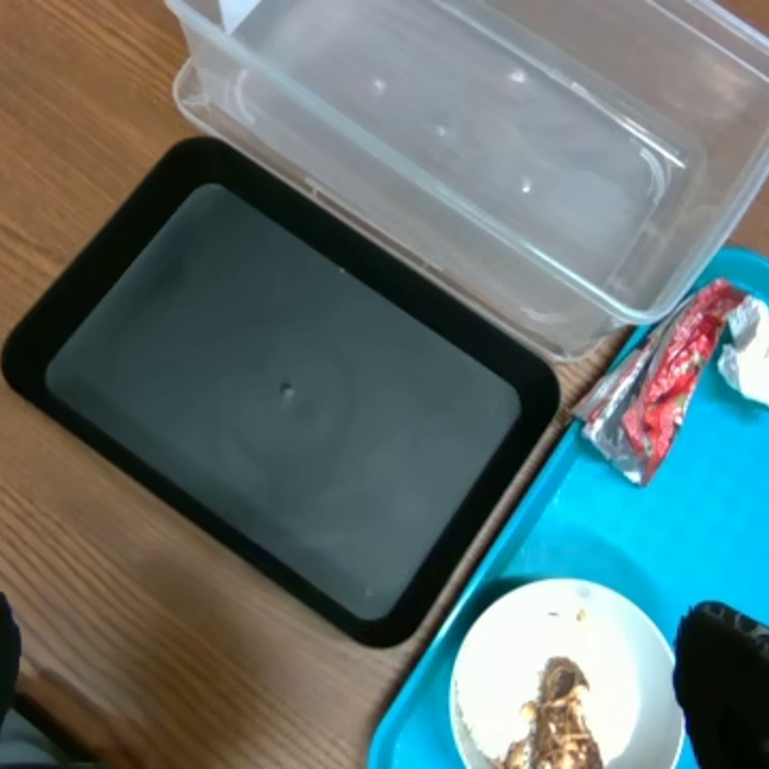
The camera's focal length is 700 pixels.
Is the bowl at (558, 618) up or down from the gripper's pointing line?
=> Down
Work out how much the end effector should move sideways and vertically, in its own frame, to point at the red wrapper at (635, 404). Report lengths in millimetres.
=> Right by 166 millimetres; down by 115 millimetres
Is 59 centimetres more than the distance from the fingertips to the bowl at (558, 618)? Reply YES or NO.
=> YES
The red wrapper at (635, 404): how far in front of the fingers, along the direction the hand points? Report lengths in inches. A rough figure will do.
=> Around 11 inches
